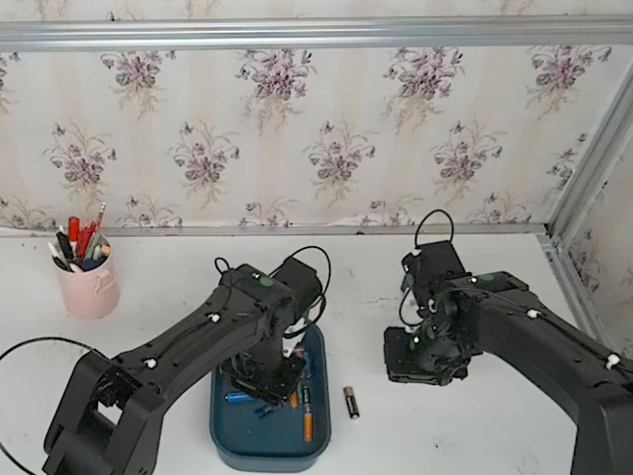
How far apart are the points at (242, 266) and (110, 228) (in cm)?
54.5
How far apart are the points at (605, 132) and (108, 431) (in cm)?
95.5
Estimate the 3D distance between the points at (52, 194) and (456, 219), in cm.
74.2
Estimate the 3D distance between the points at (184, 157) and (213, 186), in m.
0.080
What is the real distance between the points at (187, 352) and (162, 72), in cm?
56.1
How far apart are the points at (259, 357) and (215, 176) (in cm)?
46.3
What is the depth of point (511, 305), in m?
0.660
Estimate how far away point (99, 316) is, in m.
1.101
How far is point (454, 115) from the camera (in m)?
1.103
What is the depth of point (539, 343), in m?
0.600
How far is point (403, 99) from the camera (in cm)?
108.5
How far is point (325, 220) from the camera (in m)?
1.265
